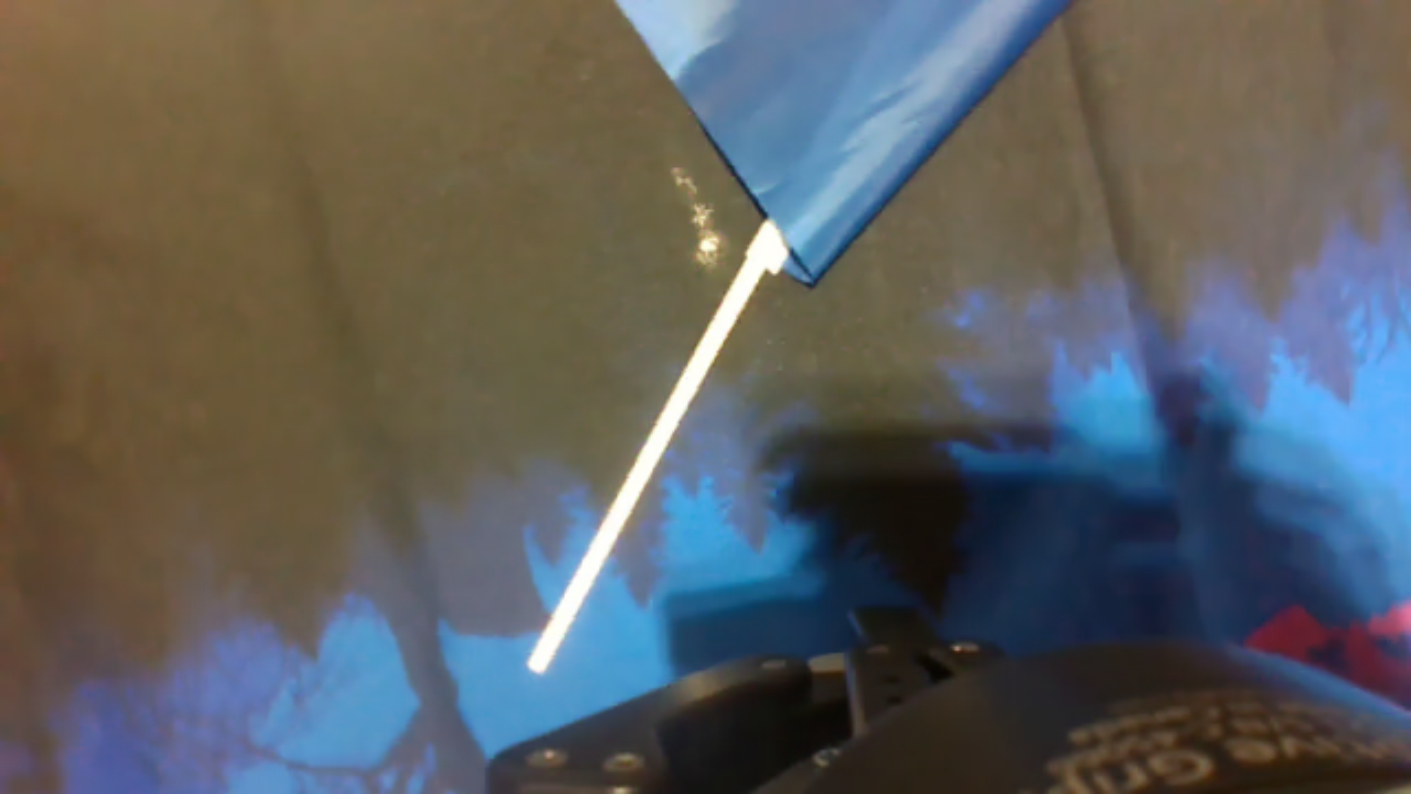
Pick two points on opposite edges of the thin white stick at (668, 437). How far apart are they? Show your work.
Real size: about 15.4 cm
Opposite edges: (541, 673), (780, 232)
Apparent size = sqrt((780 - 541)^2 + (673 - 232)^2) = 502 px
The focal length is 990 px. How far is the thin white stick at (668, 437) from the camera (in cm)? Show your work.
Distance from the camera = focal length * real size / apparent size = 990 * 15.4 / 502 = 30.4 cm
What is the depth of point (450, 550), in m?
0.310
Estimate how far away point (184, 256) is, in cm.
30.5
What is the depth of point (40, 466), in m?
0.314
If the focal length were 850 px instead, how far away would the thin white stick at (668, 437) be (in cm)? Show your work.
Distance from the camera = focal length * real size / apparent size = 850 * 15.4 / 502 = 26.1 cm
